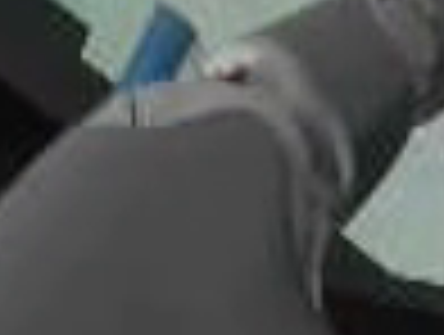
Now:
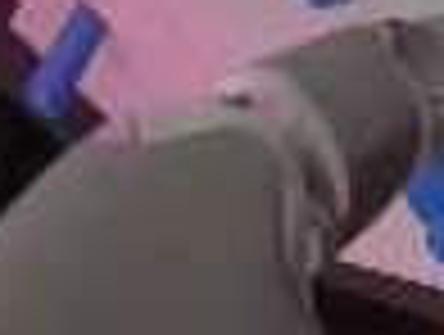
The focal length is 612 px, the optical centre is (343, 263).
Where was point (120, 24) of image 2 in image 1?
[210, 29]
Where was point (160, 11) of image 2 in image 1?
[260, 5]
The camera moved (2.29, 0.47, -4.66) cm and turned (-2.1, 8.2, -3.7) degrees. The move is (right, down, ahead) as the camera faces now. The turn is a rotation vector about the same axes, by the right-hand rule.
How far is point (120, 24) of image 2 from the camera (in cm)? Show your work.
In image 1: (210, 29)
Lens distortion: too large to triangulate
Depth ~ 24.4 cm
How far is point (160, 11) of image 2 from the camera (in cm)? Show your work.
In image 1: (260, 5)
Lens distortion: too large to triangulate
Depth ~ 21.4 cm
